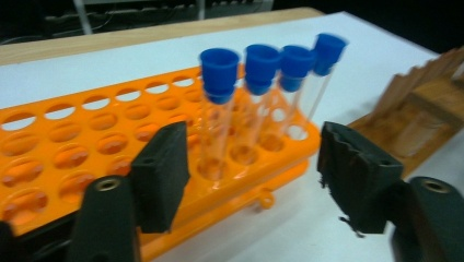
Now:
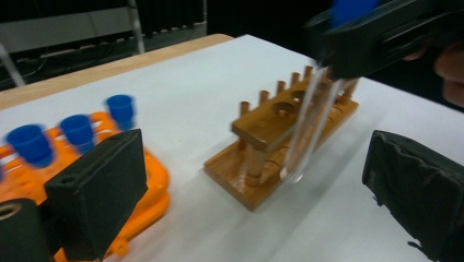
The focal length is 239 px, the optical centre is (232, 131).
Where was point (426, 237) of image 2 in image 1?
on the gripper
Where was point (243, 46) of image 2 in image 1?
[340, 23]
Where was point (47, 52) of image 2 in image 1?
[114, 9]
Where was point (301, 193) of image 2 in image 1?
hidden
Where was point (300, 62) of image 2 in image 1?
[406, 50]
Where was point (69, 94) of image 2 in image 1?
[175, 43]
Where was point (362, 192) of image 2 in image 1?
out of view
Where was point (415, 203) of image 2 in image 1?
on the gripper
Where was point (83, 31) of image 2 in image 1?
out of view
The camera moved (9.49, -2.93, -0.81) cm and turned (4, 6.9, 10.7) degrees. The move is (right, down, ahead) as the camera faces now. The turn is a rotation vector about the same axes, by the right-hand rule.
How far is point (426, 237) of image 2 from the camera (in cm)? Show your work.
In image 1: it moves with the camera, so can't triangulate
Depth ≈ 6.4 cm
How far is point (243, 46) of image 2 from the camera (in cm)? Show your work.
In image 1: (340, 23)
Lens distortion: small
Corrected for the turn = (340, 23) rotated by (-4, -6.9, -10.7) degrees = (286, 32)
Shift in x = 286 - 243 = 43 px
Pixels from centre = 286 - 232 = 54 px
Depth = (focal length × move right - pixels from centre × move ahead) / shift = (239 × 9.49 - 54 × (-0.81)) / 43 = (2268.11 - (-43.74)) / 43 = 2311.85 / 43 = 53.8 cm
